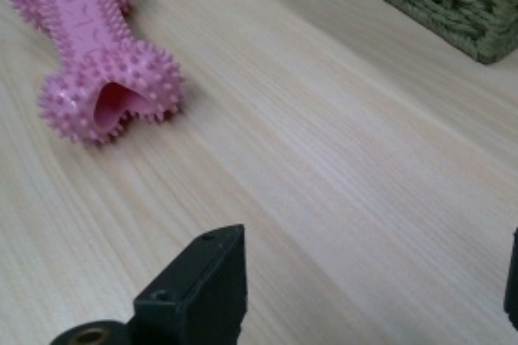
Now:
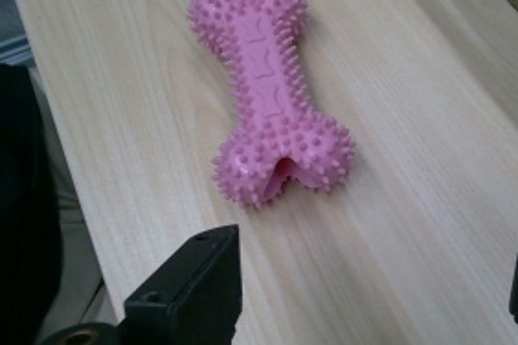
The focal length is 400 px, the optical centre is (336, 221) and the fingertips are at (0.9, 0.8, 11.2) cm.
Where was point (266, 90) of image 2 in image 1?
[86, 32]
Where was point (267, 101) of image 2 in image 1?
[87, 41]
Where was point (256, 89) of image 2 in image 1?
[76, 34]
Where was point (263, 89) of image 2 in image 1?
[83, 32]
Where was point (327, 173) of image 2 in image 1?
[154, 89]
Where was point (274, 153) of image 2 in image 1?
[97, 78]
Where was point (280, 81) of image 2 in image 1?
[99, 25]
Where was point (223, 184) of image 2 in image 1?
[50, 117]
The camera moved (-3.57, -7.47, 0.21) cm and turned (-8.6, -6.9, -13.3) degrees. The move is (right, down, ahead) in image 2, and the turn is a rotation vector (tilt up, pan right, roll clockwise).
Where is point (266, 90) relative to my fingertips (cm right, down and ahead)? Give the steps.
In image 1: (86, 32)
Lens distortion: small
With the camera's turn undone = (86, 32) rotated by (8.6, 6.9, 13.3) degrees = (186, -83)
Disparity in y = -83 - 90 = -173 px
Pixels from centre = -83 - 221 = -304 px
Depth = (focal length × move down - pixels from centre × move ahead) / disparity = (400 × (-7.47) - (-304) × 0.21) / (-173) = (-2988 - (-63.84)) / (-173) = -2924.16 / (-173) = 16.9 cm
Right of the camera = (x - centre x) × depth / focal length = (266 - 336) × 16.9 / 400 = -3.0 cm
Down from the camera = (y - centre y) × depth / focal length = (90 - 221) × 16.9 / 400 = -5.5 cm
Offset = (right, down, depth) - fingertips = (-3.0, -5.5, 16.9) - (0.9, 0.8, 11.2) = (-3.9, -6.3, 5.7) cm
Would closing now pinch that exact spot? no
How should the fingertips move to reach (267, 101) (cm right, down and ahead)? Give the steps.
In image 1: (87, 41)
Lens distortion: small
With the camera's turn undone = (87, 41) rotated by (8.6, 6.9, 13.3) degrees = (185, -73)
Disparity in y = -73 - 101 = -174 px
Pixels from centre = -73 - 221 = -294 px
Depth = (focal length × move down - pixels from centre × move ahead) / disparity = (400 × (-7.47) - (-294) × 0.21) / (-174) = (-2988 - (-61.74)) / (-174) = -2926.26 / (-174) = 16.8 cm
Right of the camera = (x - centre x) × depth / focal length = (267 - 336) × 16.8 / 400 = -2.9 cm
Down from the camera = (y - centre y) × depth / focal length = (101 - 221) × 16.8 / 400 = -5.0 cm
Offset = (right, down, depth) - fingertips = (-2.9, -5.0, 16.8) - (0.9, 0.8, 11.2) = (-3.8, -5.8, 5.6) cm
Would closing now pinch that exact spot? no
